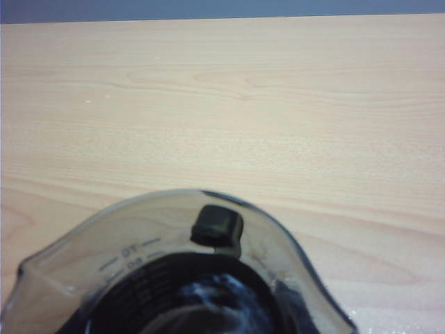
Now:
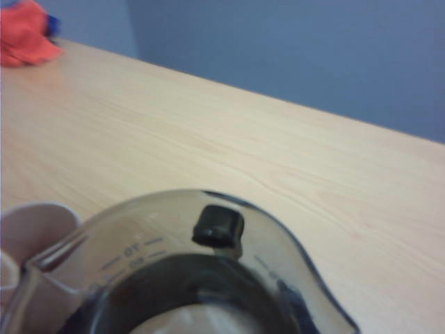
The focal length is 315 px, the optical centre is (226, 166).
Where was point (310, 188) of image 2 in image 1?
[180, 75]
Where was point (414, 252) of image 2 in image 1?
[314, 93]
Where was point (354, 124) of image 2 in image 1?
[218, 20]
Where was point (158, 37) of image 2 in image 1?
out of view
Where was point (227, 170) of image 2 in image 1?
[65, 85]
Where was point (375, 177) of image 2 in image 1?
[253, 50]
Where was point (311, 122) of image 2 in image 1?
[170, 27]
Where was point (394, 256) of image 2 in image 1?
[294, 102]
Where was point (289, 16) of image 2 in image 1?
out of view
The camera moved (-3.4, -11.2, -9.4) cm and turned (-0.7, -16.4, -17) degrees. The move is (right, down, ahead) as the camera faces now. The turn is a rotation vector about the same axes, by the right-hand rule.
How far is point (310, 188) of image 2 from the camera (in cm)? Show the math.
Same point in image 1: (180, 75)
Lens distortion: small
Without the rotation = (180, 75) rotated by (0.7, 16.4, 17) degrees = (299, 74)
Disparity in y = 74 - 188 = -114 px
Pixels from centre = 74 - 166 = -92 px
Depth = (focal length * move down - pixels from centre * move ahead) / disparity = (315 * (-11.2) - (-92) * (-9.4)) / (-114) = (-3528 - 864.8) / (-114) = -4392.8 / (-114) = 38.5 cm
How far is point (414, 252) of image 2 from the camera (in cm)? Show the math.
Same point in image 1: (314, 93)
Lens distortion: small
Without the rotation = (314, 93) rotated by (0.7, 16.4, 17) degrees = (444, 126)
Disparity in y = 126 - 252 = -126 px
Pixels from centre = 126 - 166 = -40 px
Depth = (focal length * move down - pixels from centre * move ahead) / disparity = (315 * (-11.2) - (-40) * (-9.4)) / (-126) = (-3528 - 376) / (-126) = -3904 / (-126) = 31.0 cm
